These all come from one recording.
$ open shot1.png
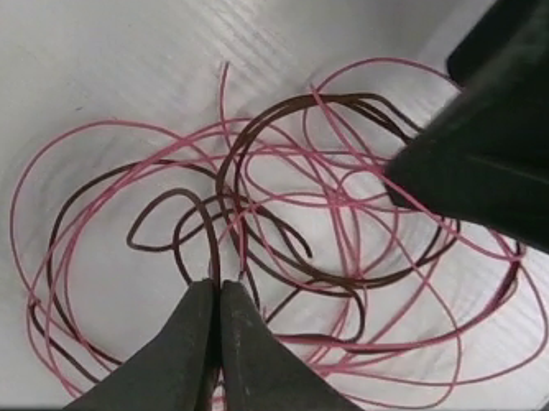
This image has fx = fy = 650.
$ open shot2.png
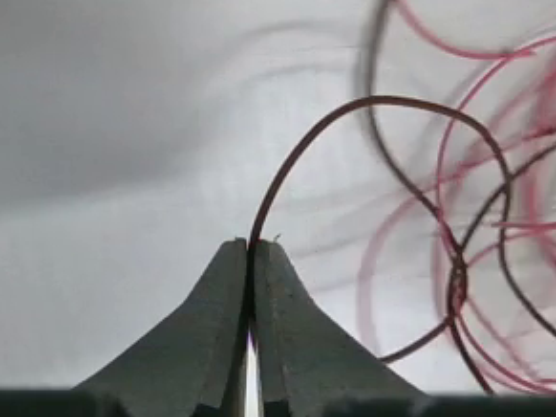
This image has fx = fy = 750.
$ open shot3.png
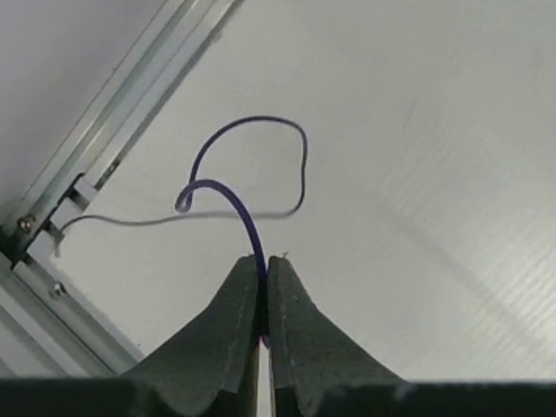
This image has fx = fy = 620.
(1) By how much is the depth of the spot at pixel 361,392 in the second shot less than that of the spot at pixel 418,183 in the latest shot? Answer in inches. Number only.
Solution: 10.4
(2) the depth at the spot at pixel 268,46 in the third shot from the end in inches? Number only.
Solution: 8.8
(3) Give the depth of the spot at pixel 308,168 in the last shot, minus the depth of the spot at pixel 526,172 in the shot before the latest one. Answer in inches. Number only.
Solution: 6.0
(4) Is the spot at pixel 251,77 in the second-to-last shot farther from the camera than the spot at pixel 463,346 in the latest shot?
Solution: No
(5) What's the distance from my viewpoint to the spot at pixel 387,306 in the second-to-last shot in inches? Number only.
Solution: 8.4
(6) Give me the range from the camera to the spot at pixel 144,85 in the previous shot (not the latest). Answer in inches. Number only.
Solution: 6.7
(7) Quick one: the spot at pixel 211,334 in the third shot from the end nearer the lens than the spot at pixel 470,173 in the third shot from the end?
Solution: Yes
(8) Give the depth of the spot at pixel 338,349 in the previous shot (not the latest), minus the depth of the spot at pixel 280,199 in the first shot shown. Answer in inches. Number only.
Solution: -5.8
